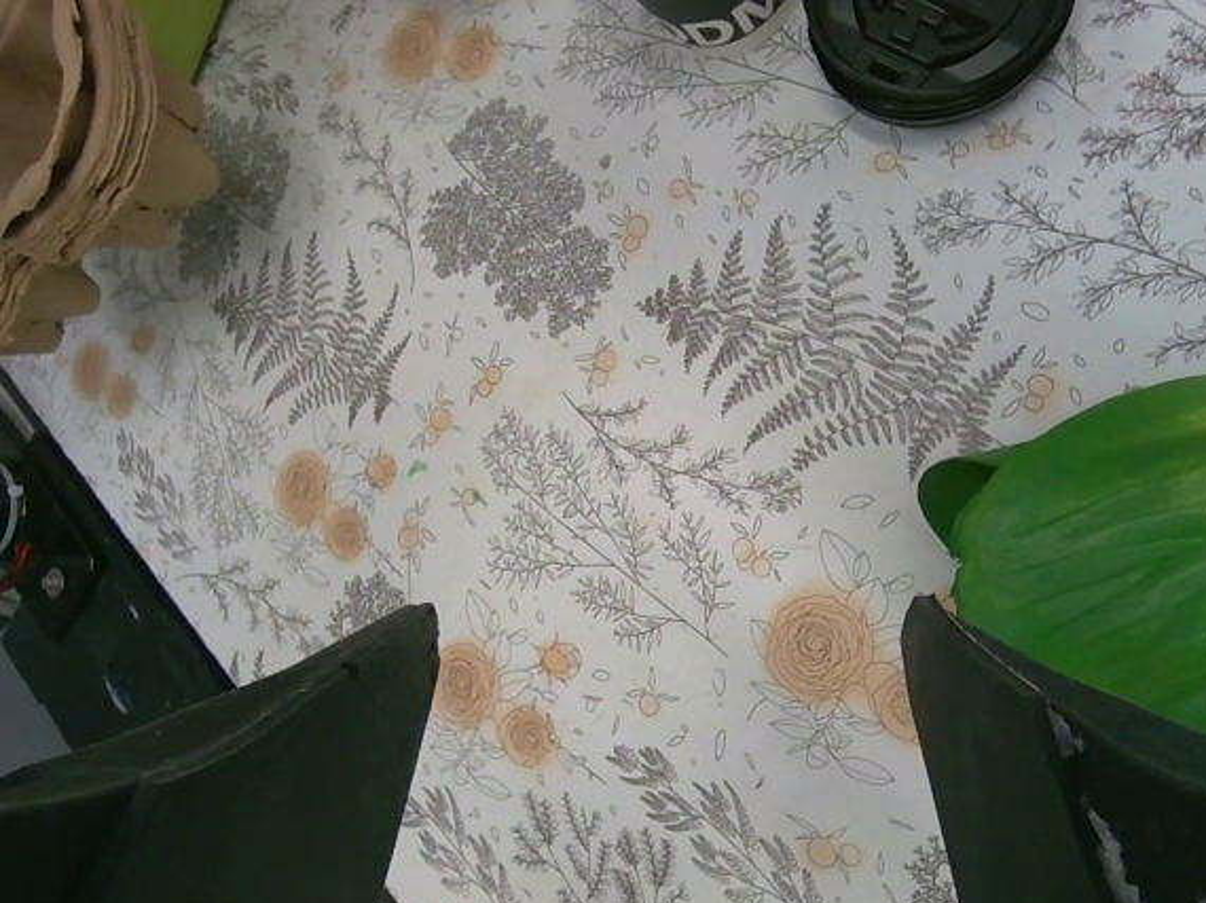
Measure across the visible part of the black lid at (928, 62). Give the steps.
True size ≈ 7.4 cm
Edges: (819, 62), (1039, 62)
Size in pixels = 1039 - 819 = 220 px
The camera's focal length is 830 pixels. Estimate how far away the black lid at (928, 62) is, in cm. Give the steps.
Distance from the camera = focal length · true size / size in pixels = 830 · 7.4 / 220 = 27.9 cm
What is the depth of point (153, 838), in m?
0.069
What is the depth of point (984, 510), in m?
0.234
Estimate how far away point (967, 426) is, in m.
0.301
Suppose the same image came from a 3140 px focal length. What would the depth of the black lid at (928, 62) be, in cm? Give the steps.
Distance from the camera = focal length · true size / size in pixels = 3140 · 7.4 / 220 = 105.6 cm
